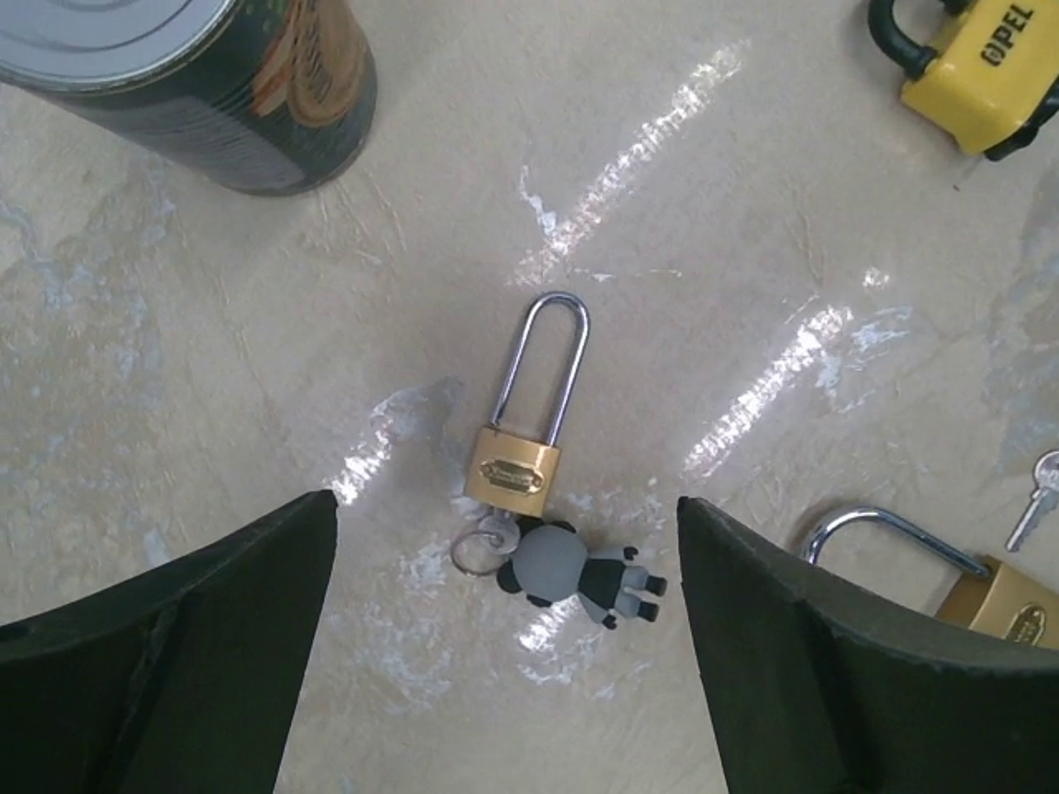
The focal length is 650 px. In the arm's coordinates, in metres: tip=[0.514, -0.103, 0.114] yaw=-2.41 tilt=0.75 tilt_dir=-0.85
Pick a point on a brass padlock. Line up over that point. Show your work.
Brass padlock: pixel (513, 467)
Spot straight below the gripper: (511, 452)
Error right in the image ≈ 0.000 m
Error up in the image ≈ -0.006 m
Image right, in the arm's axes = (cos(yaw), sin(yaw)) = (cos(-2.41), sin(-2.41)) = (-0.744, -0.668)
Image up, in the arm's axes = (-sin(yaw), cos(yaw)) = (0.668, -0.744)
Move = error right × image right + error up × image up = 0.000 × (-0.744, -0.668) + (-0.006) × (0.668, -0.744) = (-0.004, 0.004) m
Goal = tip + move = (0.514, -0.103) + (-0.004, 0.004) = (0.510, -0.099) m
Distance to move = √((-0.004)² + 0.004²) = 0.006 m
Lined up already (within 0.02 m)? 0.006 < 0.02, so yes
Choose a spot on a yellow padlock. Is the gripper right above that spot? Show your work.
Yellow padlock: pixel (983, 81)
Spot straight below the gripper: (511, 452)
Error right in the image ≈ 0.151 m
Error up in the image ≈ 0.122 m
Image right, in the arm's axes = (cos(yaw), sin(yaw)) = (cos(-2.41), sin(-2.41)) = (-0.744, -0.668)
Image up, in the arm's axes = (-sin(yaw), cos(yaw)) = (0.668, -0.744)
Move = error right × image right + error up × image up = 0.151 × (-0.744, -0.668) + 0.122 × (0.668, -0.744) = (-0.031, -0.192) m
Goal = tip + move = (0.514, -0.103) + (-0.031, -0.192) = (0.483, -0.295) m
Distance to move = √((-0.031)² + (-0.192)²) = 0.194 m
Lined up (within 0.02 m)? 0.194 ≥ 0.02, so no
